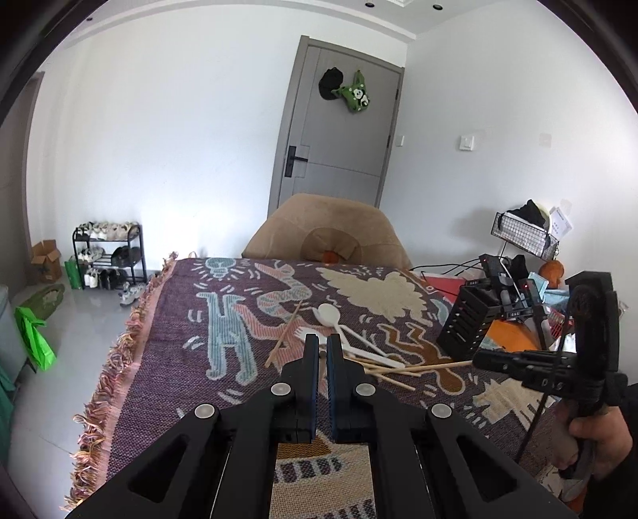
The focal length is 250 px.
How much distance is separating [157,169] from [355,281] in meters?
1.694

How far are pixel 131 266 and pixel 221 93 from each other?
4.600 ft

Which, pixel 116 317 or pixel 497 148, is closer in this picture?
pixel 497 148

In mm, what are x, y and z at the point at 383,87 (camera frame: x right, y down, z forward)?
(500, -1520, 1479)

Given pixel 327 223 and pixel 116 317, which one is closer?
pixel 327 223

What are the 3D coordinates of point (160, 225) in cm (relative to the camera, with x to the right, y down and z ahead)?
(-124.0, -40.1, 157.3)

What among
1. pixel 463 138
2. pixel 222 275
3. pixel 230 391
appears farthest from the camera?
pixel 463 138

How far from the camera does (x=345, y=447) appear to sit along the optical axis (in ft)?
0.730

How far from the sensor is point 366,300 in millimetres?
544

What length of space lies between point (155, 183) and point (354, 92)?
1598 millimetres

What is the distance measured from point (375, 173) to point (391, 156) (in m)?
0.205

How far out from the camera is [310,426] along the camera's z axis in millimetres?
65

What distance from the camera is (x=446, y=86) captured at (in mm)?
1050

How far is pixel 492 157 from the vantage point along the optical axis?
861 millimetres

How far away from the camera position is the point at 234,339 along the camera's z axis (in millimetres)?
352

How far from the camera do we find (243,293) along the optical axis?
0.478 meters

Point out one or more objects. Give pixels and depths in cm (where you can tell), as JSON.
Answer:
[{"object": "tan padded chair", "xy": [323, 236], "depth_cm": 85.7}, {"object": "wire basket", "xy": [522, 236]}]

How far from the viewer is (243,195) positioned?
1664 millimetres
